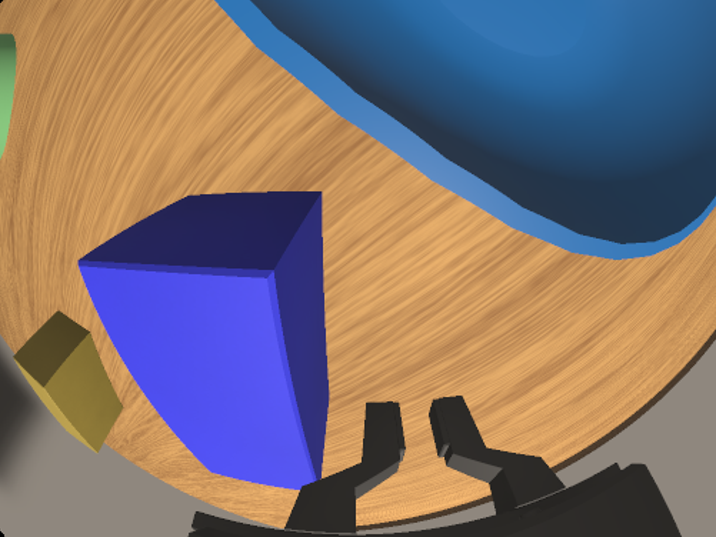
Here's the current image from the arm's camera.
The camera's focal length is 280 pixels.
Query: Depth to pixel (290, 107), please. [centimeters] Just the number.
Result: 7
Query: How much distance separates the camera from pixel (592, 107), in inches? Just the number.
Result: 2
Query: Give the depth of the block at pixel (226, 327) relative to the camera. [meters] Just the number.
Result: 0.04
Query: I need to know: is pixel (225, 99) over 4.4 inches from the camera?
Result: no
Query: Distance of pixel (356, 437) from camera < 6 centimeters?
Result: no
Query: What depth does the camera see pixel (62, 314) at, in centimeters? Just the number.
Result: 11
